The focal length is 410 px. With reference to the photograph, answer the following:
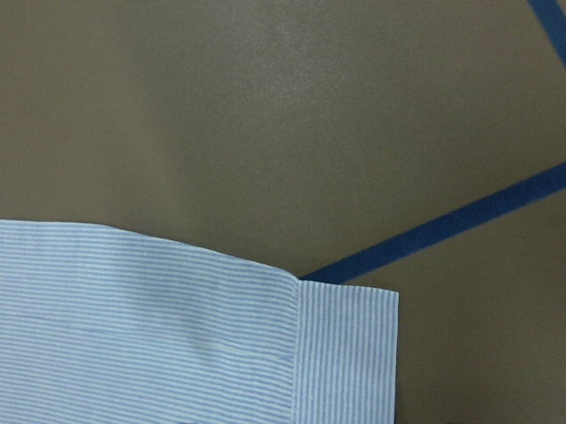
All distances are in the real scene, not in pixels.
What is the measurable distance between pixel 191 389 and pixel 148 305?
46 mm

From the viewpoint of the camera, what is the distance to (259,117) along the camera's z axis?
0.201 meters

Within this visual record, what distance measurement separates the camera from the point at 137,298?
206 millimetres

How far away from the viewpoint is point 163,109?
21.1 cm

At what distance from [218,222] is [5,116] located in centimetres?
14.0

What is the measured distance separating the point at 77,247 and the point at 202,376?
0.094 meters

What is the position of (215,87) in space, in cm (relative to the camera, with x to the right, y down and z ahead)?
(-3.5, -6.2, 20.6)

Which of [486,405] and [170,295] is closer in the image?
[486,405]

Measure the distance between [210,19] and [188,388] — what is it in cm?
18.4

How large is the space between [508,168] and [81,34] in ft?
0.740

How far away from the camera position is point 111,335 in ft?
0.683

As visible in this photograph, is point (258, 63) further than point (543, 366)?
Yes

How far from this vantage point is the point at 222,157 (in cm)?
20.3

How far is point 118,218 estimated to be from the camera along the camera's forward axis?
214 mm

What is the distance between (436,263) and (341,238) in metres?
0.043

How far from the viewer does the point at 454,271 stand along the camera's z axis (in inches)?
7.09

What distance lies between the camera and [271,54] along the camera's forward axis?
20.1 centimetres

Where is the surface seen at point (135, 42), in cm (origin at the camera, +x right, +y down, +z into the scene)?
(-7.8, -8.9, 21.5)

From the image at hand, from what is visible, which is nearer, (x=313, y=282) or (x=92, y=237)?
(x=313, y=282)

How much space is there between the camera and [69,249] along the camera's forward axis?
8.49 inches

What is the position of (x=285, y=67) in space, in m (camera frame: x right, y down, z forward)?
(0.001, -0.070, 0.199)
